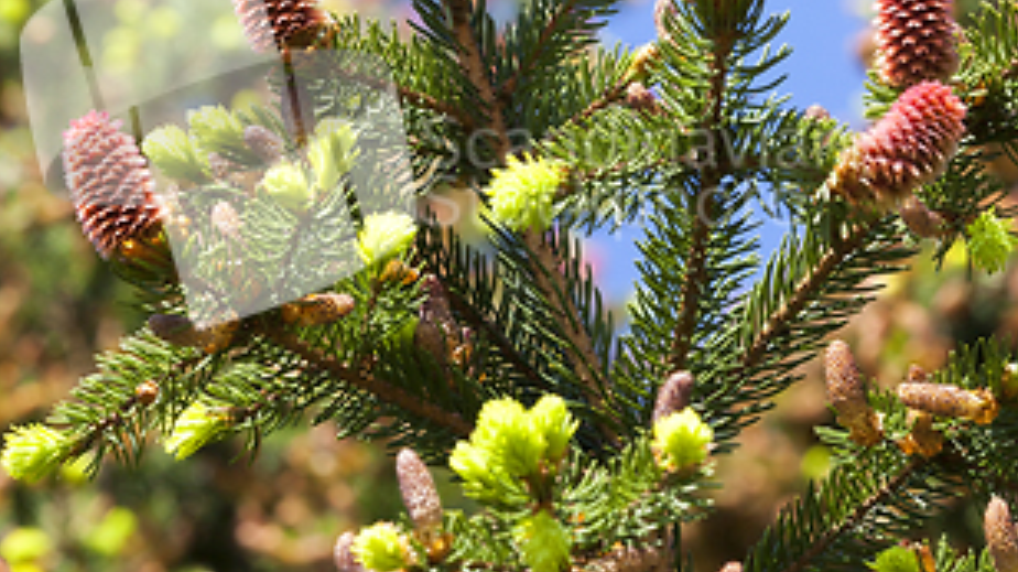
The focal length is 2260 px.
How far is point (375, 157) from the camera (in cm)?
69.2
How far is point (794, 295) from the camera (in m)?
0.69
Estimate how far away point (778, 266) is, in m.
0.69
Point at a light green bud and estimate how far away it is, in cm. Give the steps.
Location: (513, 448)
Opposite edges: (464, 484), (566, 408)
Span in pixels = √((566 − 464)² + (484 − 408)²) = 127 px
Real span ≈ 3.2 cm
Distance from the camera = focal length × real span / span in pixels = 2260 × 3.2 / 127 = 56.9 cm
